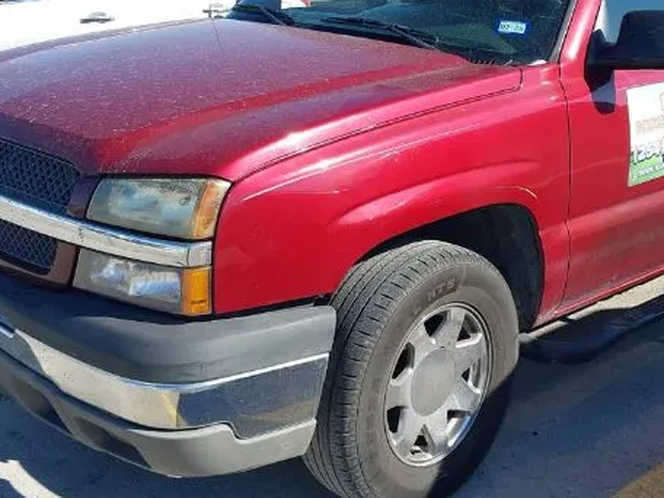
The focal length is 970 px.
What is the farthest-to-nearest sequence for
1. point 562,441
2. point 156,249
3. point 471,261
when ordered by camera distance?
1. point 562,441
2. point 471,261
3. point 156,249

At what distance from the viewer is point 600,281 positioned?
3.41 meters

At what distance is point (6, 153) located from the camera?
2.73 m

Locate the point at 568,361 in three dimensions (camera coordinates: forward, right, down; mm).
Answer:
(3348, 814, 387)

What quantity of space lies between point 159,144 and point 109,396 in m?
0.63

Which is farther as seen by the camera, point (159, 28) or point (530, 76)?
point (159, 28)

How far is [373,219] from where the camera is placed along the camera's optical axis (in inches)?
101

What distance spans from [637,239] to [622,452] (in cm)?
74

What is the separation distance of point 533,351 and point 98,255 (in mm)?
1590

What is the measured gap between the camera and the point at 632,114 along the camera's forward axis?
10.5 feet

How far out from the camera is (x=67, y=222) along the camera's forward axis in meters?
2.48

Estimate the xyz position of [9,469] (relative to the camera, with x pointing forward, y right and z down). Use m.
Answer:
(3.33, -1.06, 0.72)

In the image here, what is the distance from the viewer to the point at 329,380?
2.61 m

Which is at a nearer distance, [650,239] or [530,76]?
[530,76]

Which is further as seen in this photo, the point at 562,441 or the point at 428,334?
the point at 562,441

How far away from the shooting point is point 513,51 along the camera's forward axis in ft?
10.1

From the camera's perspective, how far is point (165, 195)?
93.8 inches

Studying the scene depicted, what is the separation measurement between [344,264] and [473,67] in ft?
2.76

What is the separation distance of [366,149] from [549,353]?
1.22 metres

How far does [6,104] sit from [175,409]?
110 cm

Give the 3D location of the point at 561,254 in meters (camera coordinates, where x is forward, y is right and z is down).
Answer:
(3.16, 0.75, 0.02)

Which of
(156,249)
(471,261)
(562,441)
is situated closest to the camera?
(156,249)

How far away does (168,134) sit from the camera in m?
2.50
